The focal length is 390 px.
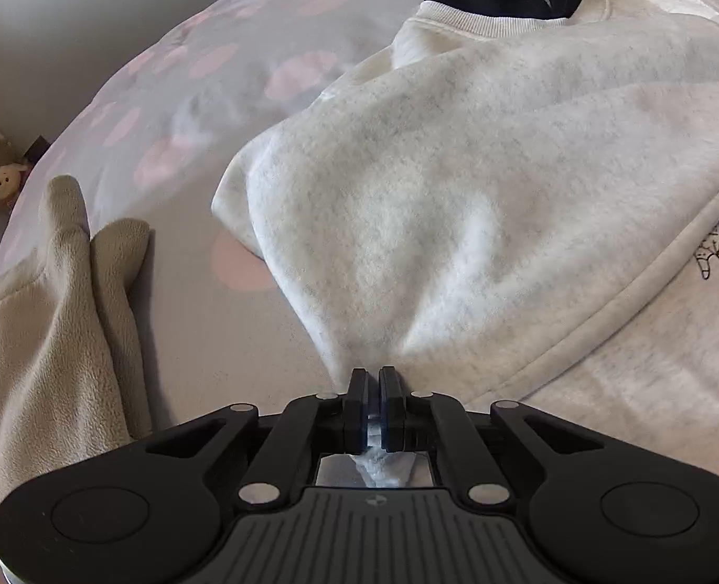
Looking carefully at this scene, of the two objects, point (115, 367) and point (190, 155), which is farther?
point (190, 155)

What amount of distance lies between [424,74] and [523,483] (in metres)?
0.196

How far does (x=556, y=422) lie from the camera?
0.083m

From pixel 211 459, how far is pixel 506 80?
0.216m

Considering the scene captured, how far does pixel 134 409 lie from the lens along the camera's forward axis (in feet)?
0.569

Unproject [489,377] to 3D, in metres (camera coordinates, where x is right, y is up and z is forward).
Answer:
(0.048, -0.032, 0.138)

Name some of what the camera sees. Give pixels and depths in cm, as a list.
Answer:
- pale grey sweatshirt [478, 209]: 16.3 cm
- pink-spotted bed [205, 110]: 33.6 cm

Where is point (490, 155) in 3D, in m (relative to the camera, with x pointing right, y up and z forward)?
(0.063, 0.066, 0.174)

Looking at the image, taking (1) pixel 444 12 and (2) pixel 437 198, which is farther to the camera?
(1) pixel 444 12

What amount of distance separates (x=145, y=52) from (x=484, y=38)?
74.0cm

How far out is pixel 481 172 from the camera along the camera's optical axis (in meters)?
0.171

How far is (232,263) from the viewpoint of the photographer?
0.737 ft

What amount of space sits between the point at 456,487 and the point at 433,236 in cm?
12.1

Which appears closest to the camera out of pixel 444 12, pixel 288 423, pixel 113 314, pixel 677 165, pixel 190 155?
pixel 288 423

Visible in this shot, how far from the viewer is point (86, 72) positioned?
3.692ft

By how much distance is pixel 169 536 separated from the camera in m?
0.047

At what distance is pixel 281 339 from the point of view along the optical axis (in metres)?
0.190

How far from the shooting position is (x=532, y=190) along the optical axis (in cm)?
16.5
